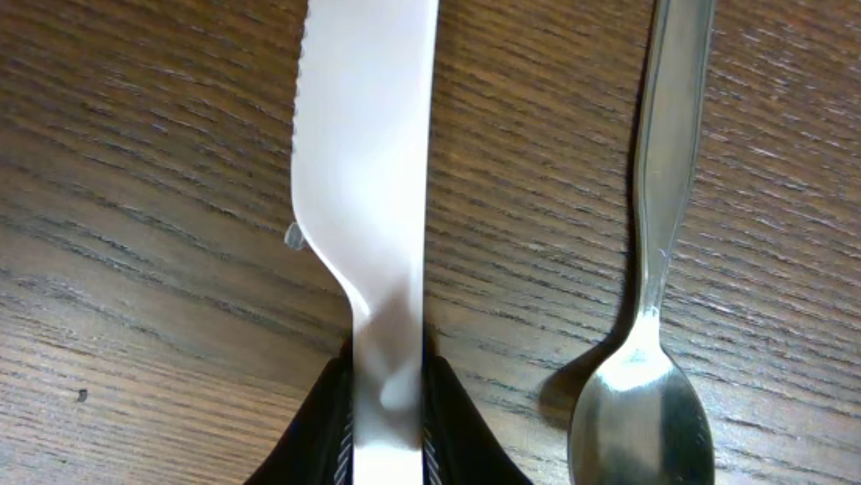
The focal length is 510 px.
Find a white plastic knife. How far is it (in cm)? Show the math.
Position in the image: (366, 64)
Endpoints: (293, 200), (425, 206)
Span in the image = √((425 - 293)² + (206 - 200)²) = 132 px
Real span ≈ 2.2 cm
Depth = focal length · real span / span in the image = 510 · 2.2 / 132 = 8.5 cm
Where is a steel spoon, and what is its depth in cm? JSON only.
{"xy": [642, 440], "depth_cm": 9.8}
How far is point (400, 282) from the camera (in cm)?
9.0
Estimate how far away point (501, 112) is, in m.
0.083
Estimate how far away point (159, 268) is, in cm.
9.1
